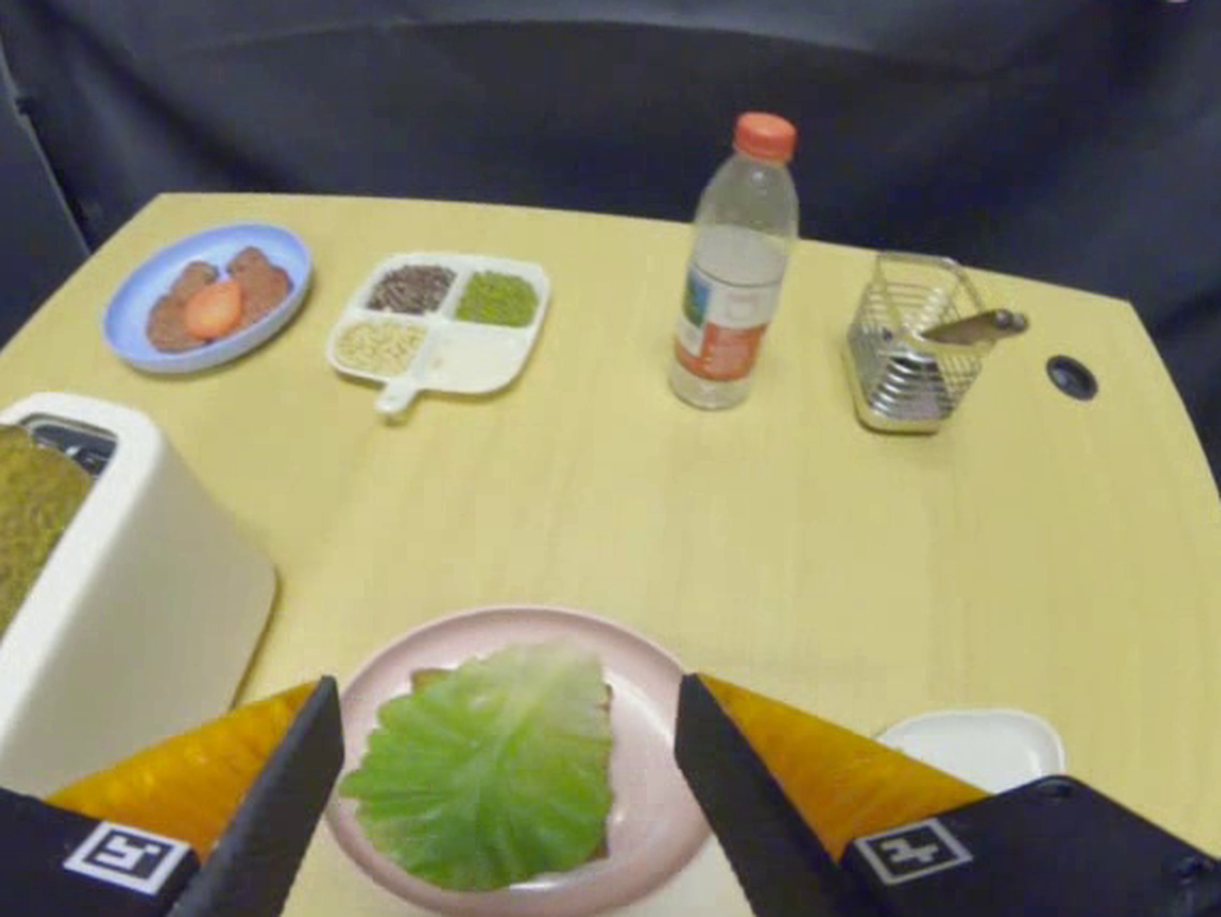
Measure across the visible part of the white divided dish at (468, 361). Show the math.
Physical size ~ 16.3 cm
Opposite edges: (332, 328), (533, 343)
Size in pixels = sqrt((533 - 332)**2 + (343 - 328)**2) = 202 px
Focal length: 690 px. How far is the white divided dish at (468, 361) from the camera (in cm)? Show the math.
Depth = focal length * physical size / size in pixels = 690 * 16.3 / 202 = 55.7 cm
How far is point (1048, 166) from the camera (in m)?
0.589
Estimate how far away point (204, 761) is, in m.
0.092
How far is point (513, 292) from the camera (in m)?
0.565
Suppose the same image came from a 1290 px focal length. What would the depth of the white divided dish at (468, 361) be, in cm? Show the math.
Depth = focal length * physical size / size in pixels = 1290 * 16.3 / 202 = 104.1 cm
